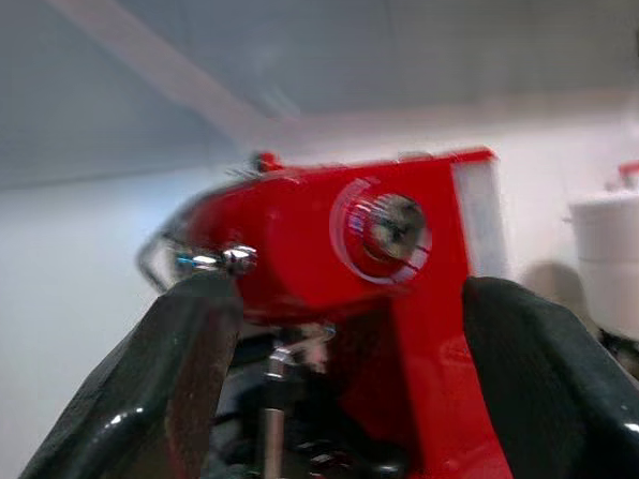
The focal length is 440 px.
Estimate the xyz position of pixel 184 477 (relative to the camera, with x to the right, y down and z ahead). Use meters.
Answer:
(-0.021, 0.037, 0.066)

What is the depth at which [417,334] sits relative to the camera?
13.48 inches

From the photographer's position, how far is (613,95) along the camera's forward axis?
0.870 meters

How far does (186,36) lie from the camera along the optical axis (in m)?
0.525

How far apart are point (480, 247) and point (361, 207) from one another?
0.404 ft

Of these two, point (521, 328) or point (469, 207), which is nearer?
point (521, 328)

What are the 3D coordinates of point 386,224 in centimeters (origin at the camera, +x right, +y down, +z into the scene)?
(4.9, -1.1, 31.8)

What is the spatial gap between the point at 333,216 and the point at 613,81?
0.858 metres

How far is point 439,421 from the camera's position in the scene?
13.44 inches

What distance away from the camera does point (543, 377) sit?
66 mm

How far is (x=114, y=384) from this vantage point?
0.060 metres

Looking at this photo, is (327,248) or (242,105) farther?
(242,105)

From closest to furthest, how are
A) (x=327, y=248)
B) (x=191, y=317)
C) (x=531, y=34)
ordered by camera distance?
(x=191, y=317) < (x=327, y=248) < (x=531, y=34)

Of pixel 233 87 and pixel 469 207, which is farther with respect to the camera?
pixel 233 87

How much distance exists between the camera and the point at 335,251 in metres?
0.309

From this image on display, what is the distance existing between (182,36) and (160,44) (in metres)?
0.029

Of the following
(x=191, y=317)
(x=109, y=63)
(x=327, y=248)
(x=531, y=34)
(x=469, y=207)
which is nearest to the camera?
(x=191, y=317)

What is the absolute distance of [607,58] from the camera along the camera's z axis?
0.873m

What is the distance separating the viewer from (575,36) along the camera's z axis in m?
0.850

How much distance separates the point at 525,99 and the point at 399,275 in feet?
2.111

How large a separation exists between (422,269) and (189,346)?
0.953 feet

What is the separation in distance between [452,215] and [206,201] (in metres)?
0.215

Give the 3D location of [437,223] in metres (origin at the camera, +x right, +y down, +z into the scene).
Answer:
(0.094, -0.013, 0.349)
